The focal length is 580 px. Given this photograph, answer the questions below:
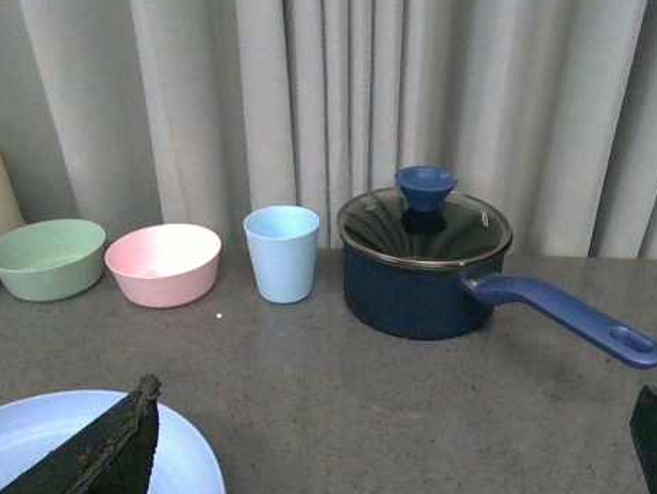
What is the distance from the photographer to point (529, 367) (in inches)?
19.73

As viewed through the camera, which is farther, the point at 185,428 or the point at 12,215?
the point at 12,215

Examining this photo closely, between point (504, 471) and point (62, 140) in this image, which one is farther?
point (62, 140)

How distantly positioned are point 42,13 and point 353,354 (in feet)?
1.493

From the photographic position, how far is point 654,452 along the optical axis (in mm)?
91

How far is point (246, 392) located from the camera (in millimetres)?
474

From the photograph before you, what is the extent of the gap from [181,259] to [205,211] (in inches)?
2.72

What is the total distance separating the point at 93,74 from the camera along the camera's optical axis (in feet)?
2.091

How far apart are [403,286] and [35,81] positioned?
47.1 centimetres

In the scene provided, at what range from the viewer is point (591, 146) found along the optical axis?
0.622 meters

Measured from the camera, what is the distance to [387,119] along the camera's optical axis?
622mm

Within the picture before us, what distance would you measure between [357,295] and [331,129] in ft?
0.624

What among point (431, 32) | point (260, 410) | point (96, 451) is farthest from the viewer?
point (431, 32)

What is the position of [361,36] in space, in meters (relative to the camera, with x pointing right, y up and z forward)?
(0.033, 0.209, 0.580)

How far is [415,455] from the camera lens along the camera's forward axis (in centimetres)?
40.7

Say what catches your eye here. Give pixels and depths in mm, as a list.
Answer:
- long handle (572,318): 398 mm

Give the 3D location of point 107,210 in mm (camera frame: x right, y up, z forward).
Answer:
(-269, 44, 710)

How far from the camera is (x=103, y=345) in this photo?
0.534 metres
